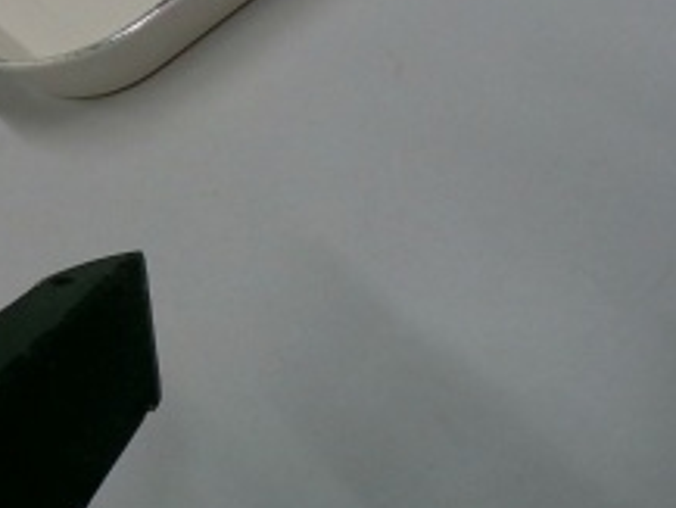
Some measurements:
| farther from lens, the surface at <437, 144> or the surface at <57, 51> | The surface at <57, 51> |
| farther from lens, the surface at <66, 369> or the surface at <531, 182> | The surface at <531, 182> |
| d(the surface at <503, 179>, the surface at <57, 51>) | 0.124 metres |
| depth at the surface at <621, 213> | 0.126 metres |
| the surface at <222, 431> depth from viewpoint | 0.123 metres |
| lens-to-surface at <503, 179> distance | 0.136 metres |
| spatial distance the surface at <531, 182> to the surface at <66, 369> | 0.095 metres |
